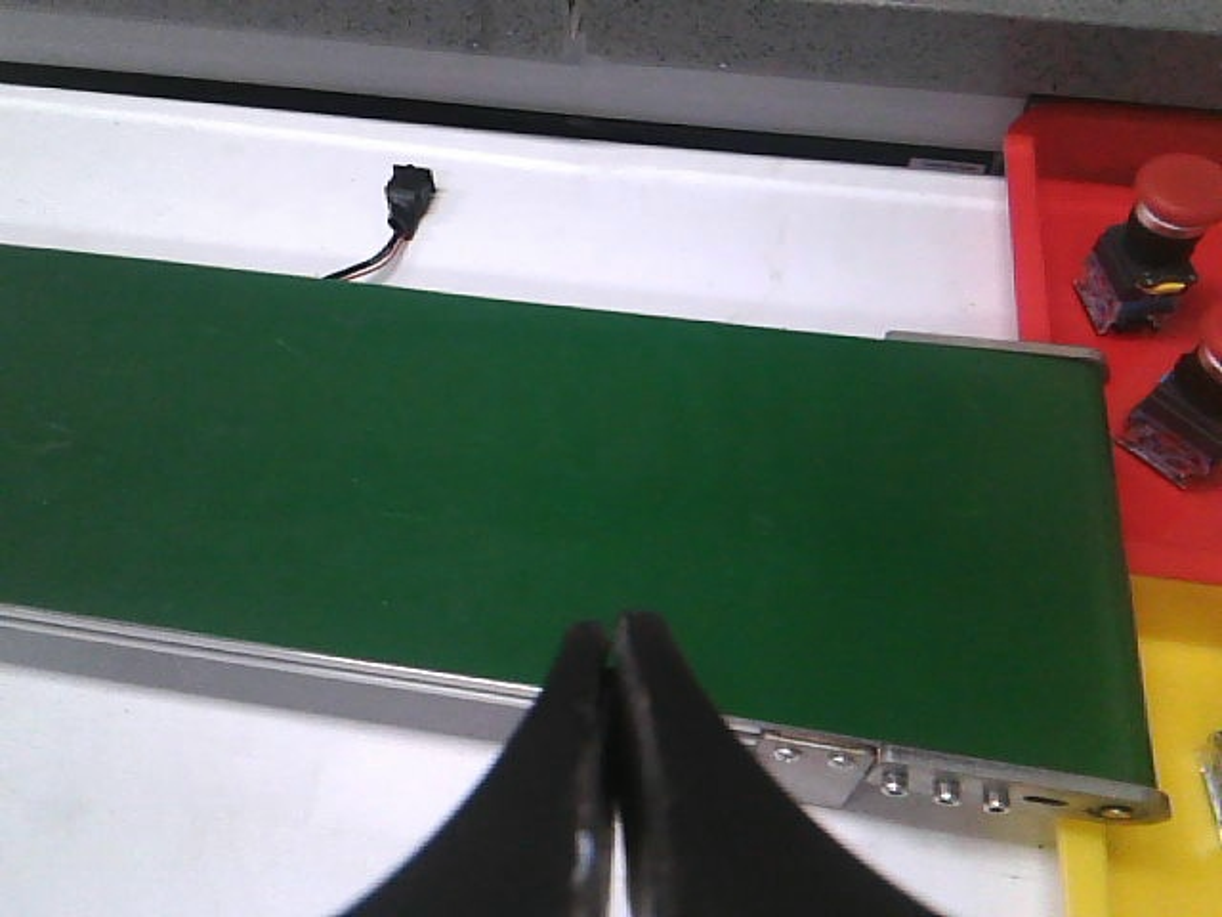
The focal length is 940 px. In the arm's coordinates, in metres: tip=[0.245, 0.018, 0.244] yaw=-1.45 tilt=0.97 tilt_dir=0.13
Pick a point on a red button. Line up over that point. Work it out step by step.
Red button: pixel (1177, 186)
Spot straight below the gripper: (646, 913)
Offset right in the picture ≈ 0.215 m
Offset up in the picture ≈ 0.248 m
Picture right, in the arm's axes = (cos(yaw), sin(yaw)) = (cos(-1.45), sin(-1.45)) = (0.121, -0.993)
Picture up, in the arm's axes = (-sin(yaw), cos(yaw)) = (0.993, 0.121)
Move = offset right × picture right + offset up × picture up = 0.215 × (0.121, -0.993) + 0.248 × (0.993, 0.121) = (0.272, -0.183) m
Target = tip + move = (0.245, 0.018) + (0.272, -0.183) = (0.517, -0.165) m
Length of the move = √(0.272² + (-0.183)²) = 0.328 m
Already lined up (within 0.02 m)? 0.328 ≥ 0.02, so no
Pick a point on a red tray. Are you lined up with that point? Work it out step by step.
Red tray: pixel (1075, 153)
Spot straight below the gripper: (646, 913)
Offset right in the picture ≈ 0.221 m
Offset up in the picture ≈ 0.335 m
Picture right, in the arm's axes = (cos(yaw), sin(yaw)) = (cos(-1.45), sin(-1.45)) = (0.121, -0.993)
Picture up, in the arm's axes = (-sin(yaw), cos(yaw)) = (0.993, 0.121)
Move = offset right × picture right + offset up × picture up = 0.221 × (0.121, -0.993) + 0.335 × (0.993, 0.121) = (0.359, -0.179) m
Target = tip + move = (0.245, 0.018) + (0.359, -0.179) = (0.604, -0.161) m
Length of the move = √(0.359² + (-0.179)²) = 0.401 m
Lined up (within 0.02 m)? 0.401 ≥ 0.02, so no
